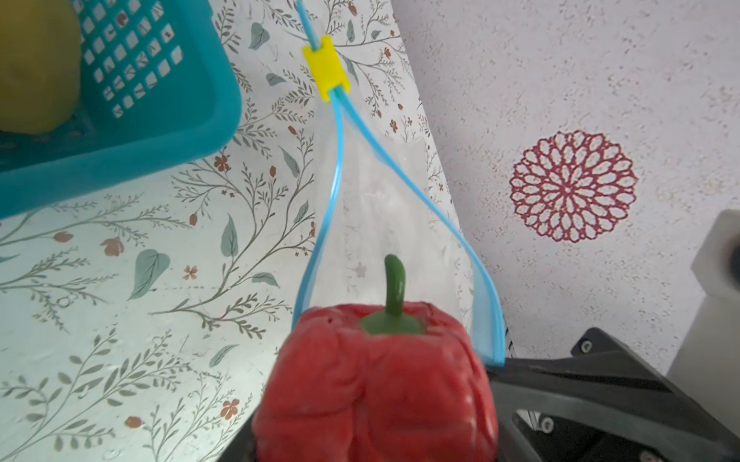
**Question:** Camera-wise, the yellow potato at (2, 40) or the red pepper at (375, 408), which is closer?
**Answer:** The red pepper

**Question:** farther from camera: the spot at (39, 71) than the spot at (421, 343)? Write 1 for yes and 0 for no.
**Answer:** 1

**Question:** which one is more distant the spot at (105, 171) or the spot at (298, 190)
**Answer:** The spot at (298, 190)

